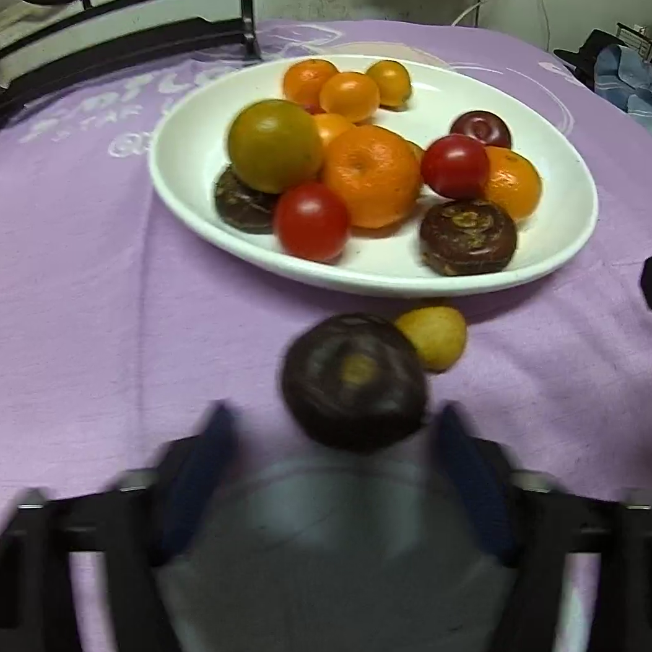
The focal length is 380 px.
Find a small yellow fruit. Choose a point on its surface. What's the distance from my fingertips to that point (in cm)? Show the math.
Where the fingertips would meet: at (332, 407), depth ≈ 13.1 cm
Small yellow fruit: at (431, 337), depth ≈ 12.5 cm
Forward = object depth − fingertip depth = 12.5 − 13.1 = -0.6 cm
Right of the fingertips ≈ 3.4 cm
Down from the fingertips ≈ -2.5 cm
Straight-line distance = √(forward² + right² + down²) = √((-0.6)² + 3.4² + (-2.5)²) = 4.3 cm
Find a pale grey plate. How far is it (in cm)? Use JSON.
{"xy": [334, 571], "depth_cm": 9.6}
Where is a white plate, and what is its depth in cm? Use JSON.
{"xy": [551, 211], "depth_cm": 18.2}
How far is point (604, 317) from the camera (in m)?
0.154
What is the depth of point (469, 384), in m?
0.136
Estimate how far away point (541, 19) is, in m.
0.807
